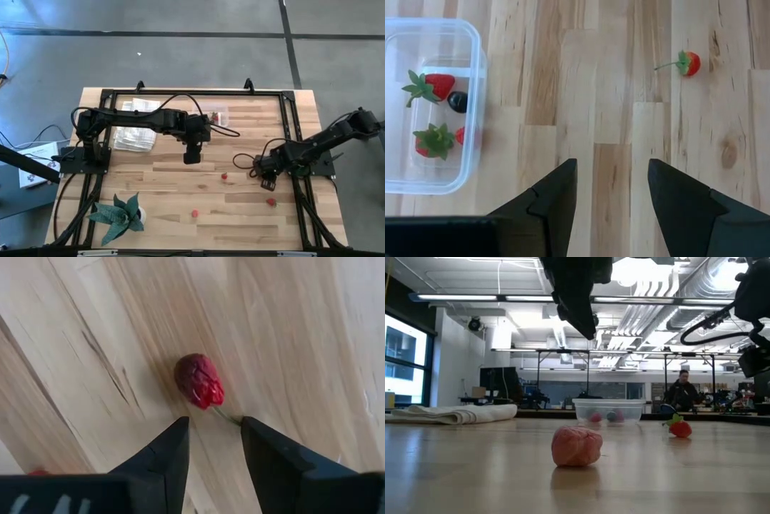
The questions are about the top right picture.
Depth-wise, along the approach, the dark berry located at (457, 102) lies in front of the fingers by 0.161 meters.
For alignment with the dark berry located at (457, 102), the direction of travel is left.
